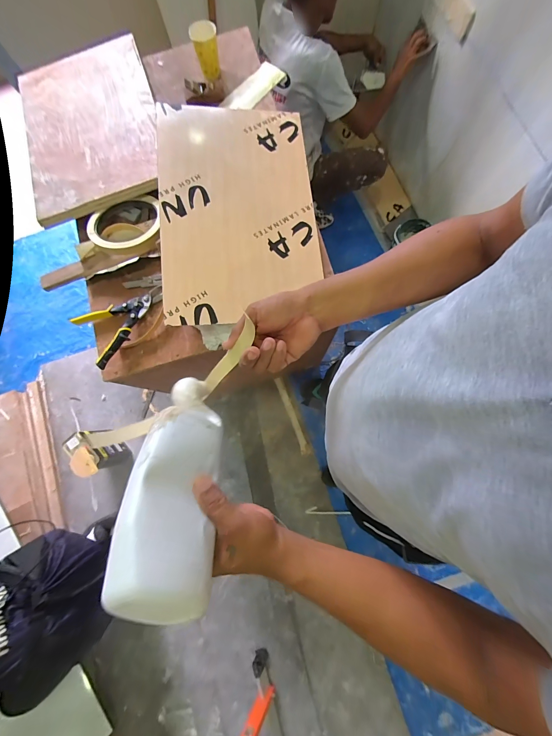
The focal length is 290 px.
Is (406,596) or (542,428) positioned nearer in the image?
(542,428)

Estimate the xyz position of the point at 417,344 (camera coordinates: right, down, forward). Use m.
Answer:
(0.141, -0.024, 0.284)

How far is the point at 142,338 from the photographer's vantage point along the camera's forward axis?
0.688m

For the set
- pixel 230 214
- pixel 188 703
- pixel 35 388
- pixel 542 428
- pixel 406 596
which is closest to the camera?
pixel 542 428

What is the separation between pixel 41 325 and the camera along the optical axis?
5.152 ft

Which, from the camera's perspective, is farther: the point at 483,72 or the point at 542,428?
the point at 483,72

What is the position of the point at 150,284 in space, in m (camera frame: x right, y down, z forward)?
(-0.315, -0.210, 0.716)

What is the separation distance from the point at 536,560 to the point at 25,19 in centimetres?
205.7

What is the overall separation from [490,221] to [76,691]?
6.570 ft

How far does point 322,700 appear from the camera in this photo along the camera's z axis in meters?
1.243

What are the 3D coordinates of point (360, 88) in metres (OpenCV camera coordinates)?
(0.401, -1.328, 1.355)

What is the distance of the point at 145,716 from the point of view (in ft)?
3.956

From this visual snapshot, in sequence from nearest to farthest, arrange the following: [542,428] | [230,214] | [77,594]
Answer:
[542,428] < [230,214] < [77,594]

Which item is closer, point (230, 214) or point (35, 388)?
point (230, 214)

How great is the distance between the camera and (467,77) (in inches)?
39.51

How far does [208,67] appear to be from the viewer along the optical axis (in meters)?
0.810

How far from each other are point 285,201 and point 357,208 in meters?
1.036

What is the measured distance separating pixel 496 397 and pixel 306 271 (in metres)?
0.558

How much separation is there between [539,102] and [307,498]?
1632 mm

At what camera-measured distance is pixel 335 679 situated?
1244mm

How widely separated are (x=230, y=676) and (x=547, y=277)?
1.784 metres

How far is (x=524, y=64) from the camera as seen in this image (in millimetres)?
865

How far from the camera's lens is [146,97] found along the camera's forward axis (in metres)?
0.786
